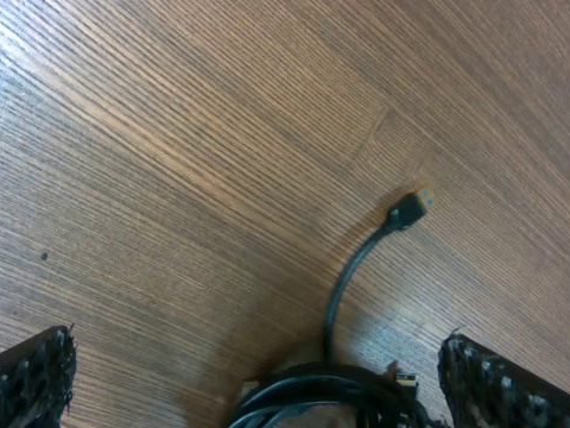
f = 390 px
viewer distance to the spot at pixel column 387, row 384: 20 centimetres.
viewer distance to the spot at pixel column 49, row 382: 8 centimetres.
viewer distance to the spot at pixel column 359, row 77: 21 centimetres.
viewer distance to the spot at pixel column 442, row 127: 23 centimetres.
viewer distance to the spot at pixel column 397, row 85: 22 centimetres.
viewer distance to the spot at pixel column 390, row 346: 24 centimetres.
